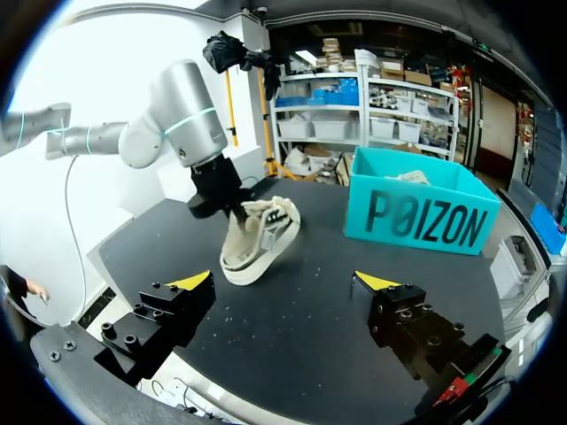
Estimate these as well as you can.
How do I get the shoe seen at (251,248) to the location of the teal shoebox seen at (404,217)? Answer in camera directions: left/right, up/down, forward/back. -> Right: 0.318 meters / up: 0.060 meters / back: 0.024 meters.
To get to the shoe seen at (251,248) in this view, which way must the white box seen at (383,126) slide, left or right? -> Left.
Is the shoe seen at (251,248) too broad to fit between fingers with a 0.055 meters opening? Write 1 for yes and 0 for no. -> 1
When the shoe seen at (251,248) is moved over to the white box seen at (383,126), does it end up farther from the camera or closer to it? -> Farther.
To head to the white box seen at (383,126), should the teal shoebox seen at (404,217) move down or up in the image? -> Up.
